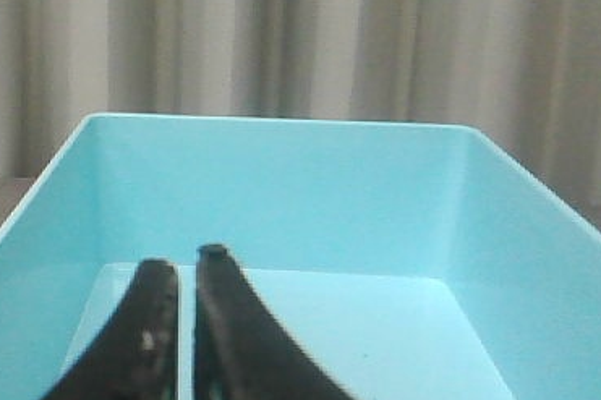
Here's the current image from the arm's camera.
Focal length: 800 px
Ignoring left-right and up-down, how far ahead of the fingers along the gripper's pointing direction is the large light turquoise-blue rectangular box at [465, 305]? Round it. 28cm.
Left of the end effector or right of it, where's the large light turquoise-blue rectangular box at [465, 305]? Right.
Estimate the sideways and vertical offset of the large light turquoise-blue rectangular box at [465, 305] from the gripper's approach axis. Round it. Right 16cm and down 18cm.
